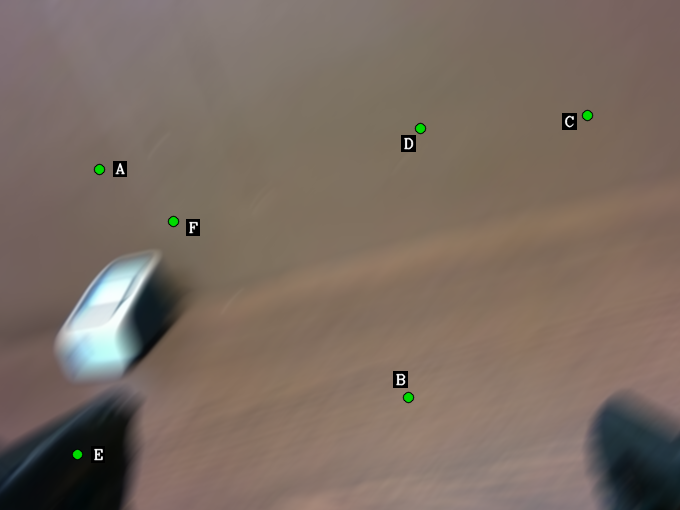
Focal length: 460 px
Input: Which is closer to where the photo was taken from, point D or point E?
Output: Point E.
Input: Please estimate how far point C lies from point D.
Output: 8.1 inches.
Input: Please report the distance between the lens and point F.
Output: 25.4 inches.
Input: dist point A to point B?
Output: 19.8 inches.
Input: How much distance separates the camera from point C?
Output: 21.3 inches.
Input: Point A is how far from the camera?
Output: 24.4 inches.
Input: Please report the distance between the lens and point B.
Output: 14.3 inches.
